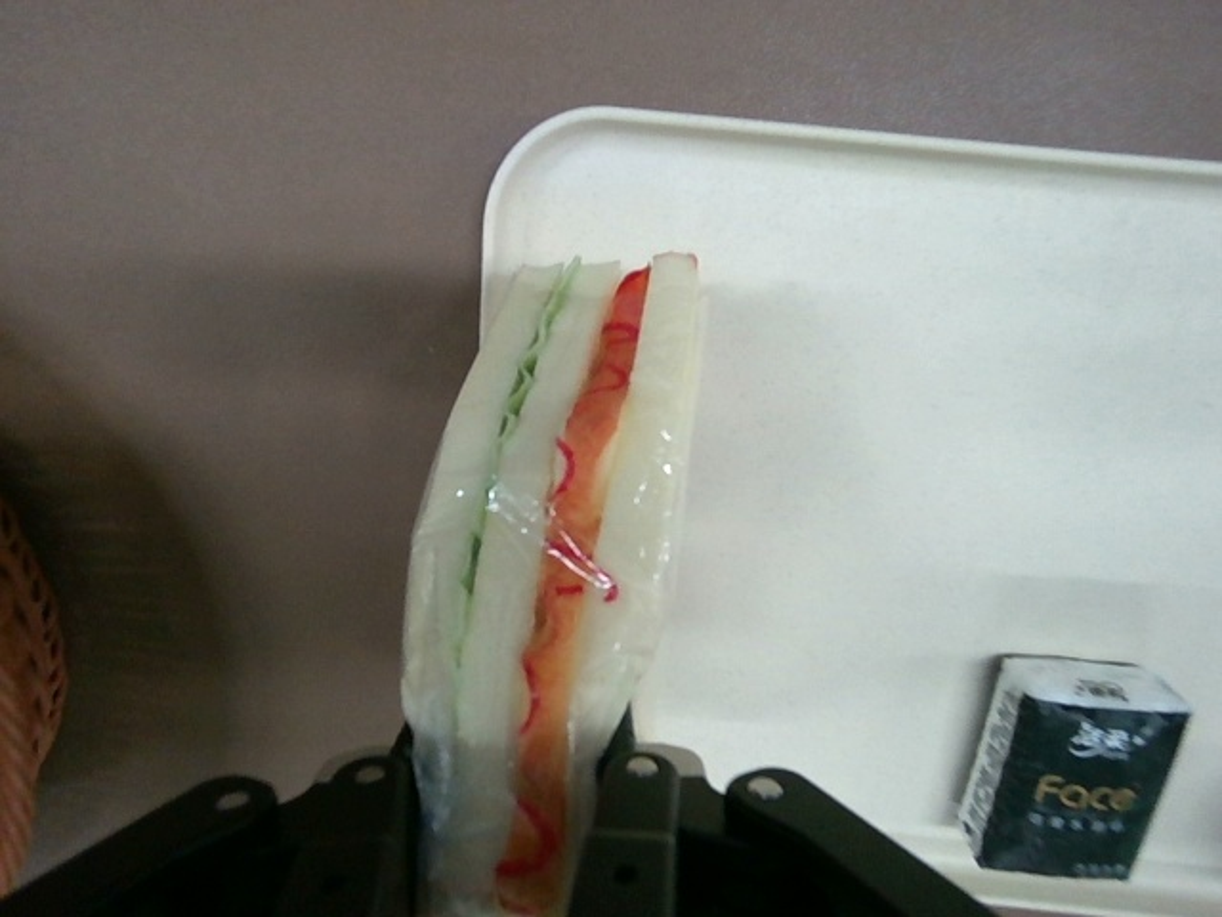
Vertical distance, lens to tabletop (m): 0.237
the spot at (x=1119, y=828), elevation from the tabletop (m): 0.024
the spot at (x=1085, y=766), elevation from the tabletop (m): 0.024
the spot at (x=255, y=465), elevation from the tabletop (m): 0.000
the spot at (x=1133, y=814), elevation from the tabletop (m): 0.025
